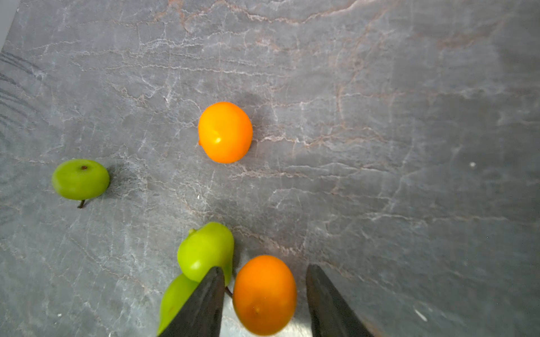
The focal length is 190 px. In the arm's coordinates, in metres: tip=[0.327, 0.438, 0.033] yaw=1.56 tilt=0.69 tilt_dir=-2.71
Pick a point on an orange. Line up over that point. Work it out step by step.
Orange: at (265, 286)
Going straight down, the gripper lands at: (262, 275)
Gap right in the image ≈ 0.004 m
Gap up in the image ≈ -0.002 m
Image right, in the arm's axes = (cos(yaw), sin(yaw)) = (cos(1.56), sin(1.56)) = (0.011, 1.000)
Image up, in the arm's axes = (-sin(yaw), cos(yaw)) = (-1.000, 0.011)
Move = gap right × image right + gap up × image up = 0.004 × (0.011, 1.000) + (-0.002) × (-1.000, 0.011) = (0.002, 0.004) m
Goal = tip + move = (0.327, 0.438) + (0.002, 0.004) = (0.329, 0.442) m
Length of the move = √(0.002² + 0.004²) = 0.004 m
Lined up already (within 0.02 m)? 0.004 < 0.02, so yes
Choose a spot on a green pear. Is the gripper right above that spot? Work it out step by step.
Green pear: at (207, 248)
Going straight down, the gripper lands at: (262, 275)
Gap right in the image ≈ -0.028 m
Gap up in the image ≈ 0.011 m
Image right, in the arm's axes = (cos(yaw), sin(yaw)) = (cos(1.56), sin(1.56)) = (0.011, 1.000)
Image up, in the arm's axes = (-sin(yaw), cos(yaw)) = (-1.000, 0.011)
Move = gap right × image right + gap up × image up = -0.028 × (0.011, 1.000) + 0.011 × (-1.000, 0.011) = (-0.011, -0.028) m
Goal = tip + move = (0.327, 0.438) + (-0.011, -0.028) = (0.316, 0.410) m
Length of the move = √((-0.011)² + (-0.028)²) = 0.030 m
Lined up (within 0.02 m)? 0.030 ≥ 0.02, so no
